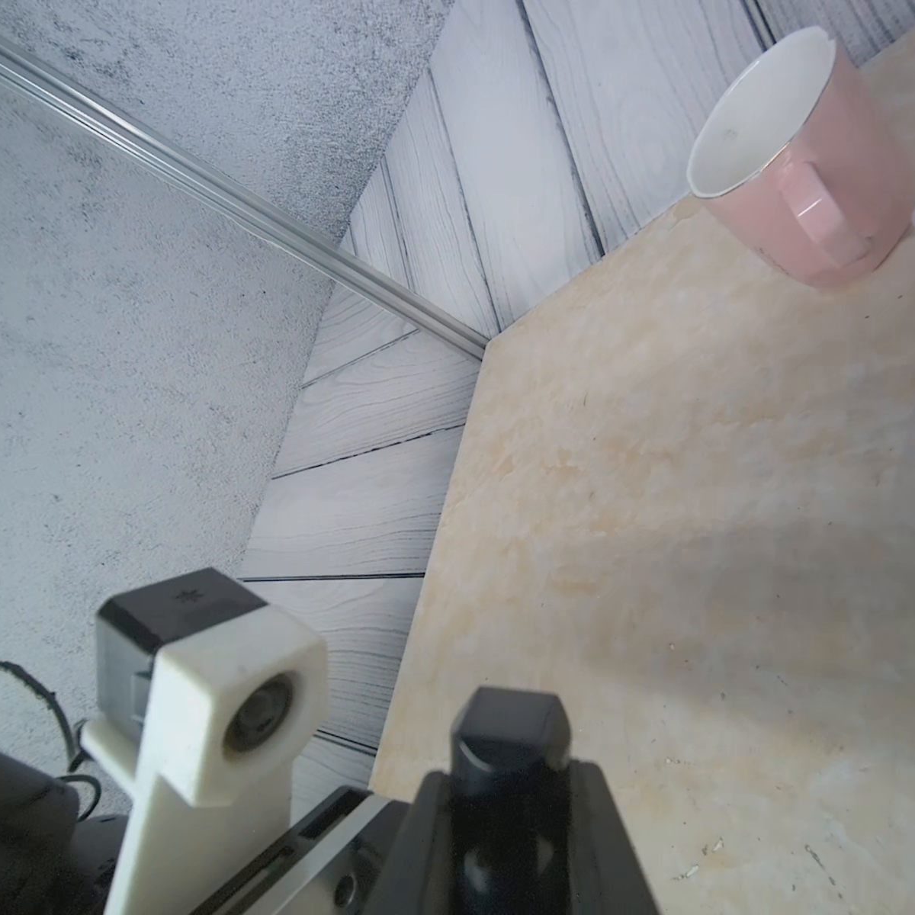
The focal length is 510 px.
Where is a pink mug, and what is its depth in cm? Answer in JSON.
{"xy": [797, 160], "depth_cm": 24.6}
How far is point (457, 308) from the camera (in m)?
0.745
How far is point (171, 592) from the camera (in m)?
0.115
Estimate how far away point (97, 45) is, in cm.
51.1
